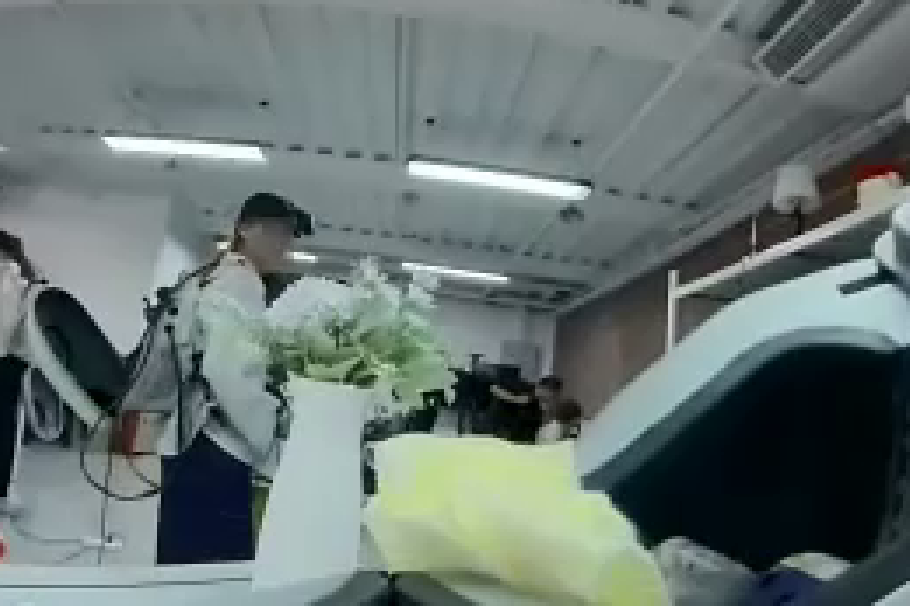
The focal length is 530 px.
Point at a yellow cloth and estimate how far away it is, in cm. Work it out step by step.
Location: (495, 509)
Edge pixels: (379, 486), (639, 540)
Span in pixels = √((639 - 379)² + (540 - 486)²) = 266 px
True span ≈ 4.6 cm
Depth = focal length · true span / span in pixels = 530 · 4.6 / 266 = 9.2 cm
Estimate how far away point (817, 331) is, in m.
0.104
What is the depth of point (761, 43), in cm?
220.4
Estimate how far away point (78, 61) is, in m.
3.208
